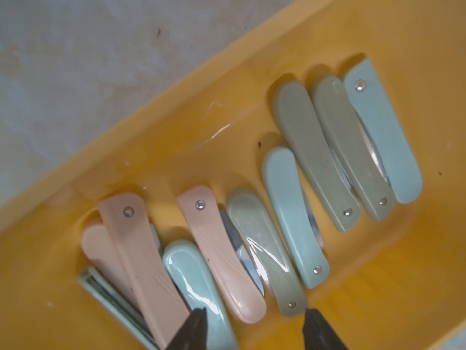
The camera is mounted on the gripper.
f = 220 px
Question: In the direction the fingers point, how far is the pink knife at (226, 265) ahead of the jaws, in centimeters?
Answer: 4.0 cm

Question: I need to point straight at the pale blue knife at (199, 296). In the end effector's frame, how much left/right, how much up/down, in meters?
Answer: 0.029 m to the left; 0.029 m down

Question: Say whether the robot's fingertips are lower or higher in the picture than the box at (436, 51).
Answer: lower

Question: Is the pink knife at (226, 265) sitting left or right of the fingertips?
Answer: left

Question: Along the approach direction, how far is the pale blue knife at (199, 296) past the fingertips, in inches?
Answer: 1.2 in

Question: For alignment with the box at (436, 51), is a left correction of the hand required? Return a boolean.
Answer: false

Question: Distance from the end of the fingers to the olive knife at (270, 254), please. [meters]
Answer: 0.048 m

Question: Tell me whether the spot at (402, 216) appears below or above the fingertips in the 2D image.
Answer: above

